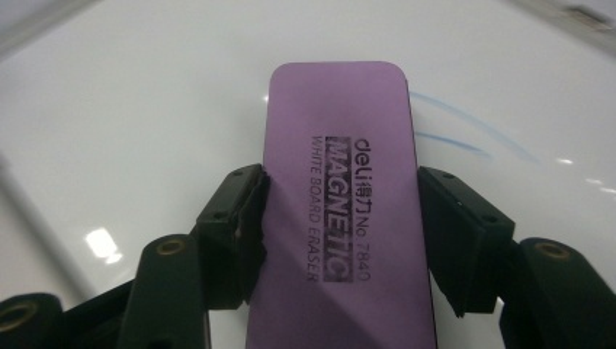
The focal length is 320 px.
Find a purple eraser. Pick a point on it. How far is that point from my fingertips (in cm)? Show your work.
Where the fingertips would meet: at (332, 192), depth ≈ 11.2 cm
Purple eraser: at (340, 295), depth ≈ 7.6 cm
Forward = object depth - fingertip depth = 7.6 - 11.2 = -3.6 cm
Right of the fingertips ≈ -0.1 cm
Down from the fingertips ≈ 2.3 cm
Distance = sqrt(forward^2 + right^2 + down^2) = sqrt((-3.6)^2 + (-0.1)^2 + 2.3^2) = 4.3 cm
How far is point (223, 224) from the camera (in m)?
0.064
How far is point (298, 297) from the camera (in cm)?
7.7
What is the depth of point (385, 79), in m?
0.099
